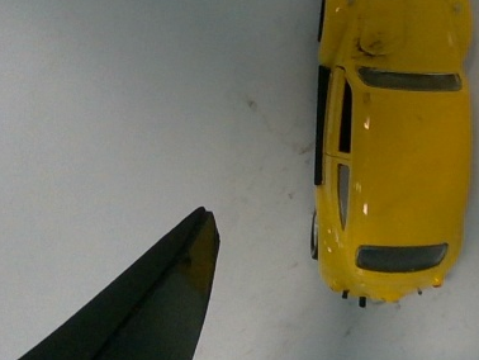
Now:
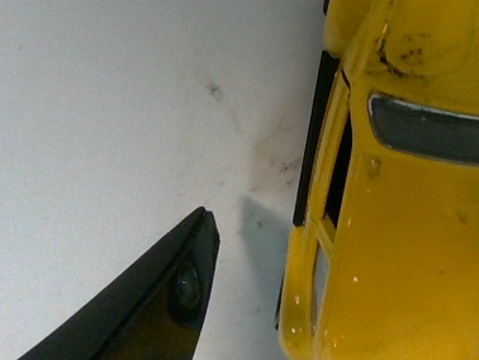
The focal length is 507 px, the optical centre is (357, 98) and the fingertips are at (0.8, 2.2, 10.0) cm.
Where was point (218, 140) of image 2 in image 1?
[256, 137]
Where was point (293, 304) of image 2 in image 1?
[327, 234]
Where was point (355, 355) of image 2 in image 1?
[374, 220]
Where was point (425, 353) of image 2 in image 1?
[414, 210]
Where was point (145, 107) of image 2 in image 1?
[206, 118]
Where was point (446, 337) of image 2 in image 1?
[425, 198]
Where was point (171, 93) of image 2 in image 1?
[223, 109]
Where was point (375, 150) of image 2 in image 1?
[366, 89]
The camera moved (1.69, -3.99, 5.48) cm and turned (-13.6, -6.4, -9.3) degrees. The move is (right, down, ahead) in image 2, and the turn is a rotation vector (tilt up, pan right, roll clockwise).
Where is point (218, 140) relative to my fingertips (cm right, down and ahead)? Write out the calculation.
Same point in image 1: (256, 137)
Lens distortion: small
Without the rotation = (256, 137) rotated by (13.6, 6.4, 9.3) degrees = (318, 4)
Parallax in y = 4 − 140 = -136 px
Pixels from centre = 4 − 98 = -94 px
Depth = (focal length × move down − pixels from centre × move ahead) ÷ parallax = (507 × (-3.99) − (-94) × 5.48) ÷ (-136) = (-2022.93 − (-515.12)) ÷ (-136) = -1507.81 ÷ (-136) = 11.1 cm
Right of the camera = (x − centre x) × depth ÷ focal length = (218 − 357) × 11.1 ÷ 507 = -3.0 cm
Down from the camera = (y − centre y) × depth ÷ focal length = (140 − 98) × 11.1 ÷ 507 = 0.9 cm
From the fingertips = (right, down, depth) − fingertips = (-3.0, 0.9, 11.1) − (0.8, 2.2, 10.0) = (-3.8, -1.3, 1.1) cm
If I closed now, would that point be between the fingertips? maybe
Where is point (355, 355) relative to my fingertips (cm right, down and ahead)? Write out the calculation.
Same point in image 1: (374, 220)
Lens distortion: small
Without the rotation = (374, 220) rotated by (13.6, 6.4, 9.3) degrees = (420, 104)
Parallax in y = 104 − 355 = -251 px
Pixels from centre = 104 − 98 = 6 px
Depth = (focal length × move down − pixels from centre × move ahead) ÷ parallax = (507 × (-3.99) − 6 × 5.48) ÷ (-251) = (-2022.93 − 32.88) ÷ (-251) = -2055.81 ÷ (-251) = 8.2 cm
Right of the camera = (x − centre x) × depth ÷ focal length = (355 − 357) × 8.2 ÷ 507 = 0.0 cm
Down from the camera = (y − centre y) × depth ÷ focal length = (355 − 98) × 8.2 ÷ 507 = 4.2 cm
From the fingertips = (right, down, depth) − fingertips = (0.0, 4.2, 8.2) − (0.8, 2.2, 10.0) = (-0.8, 2.0, -1.8) cm
If I closed now, would that point be between the fingertips? maybe
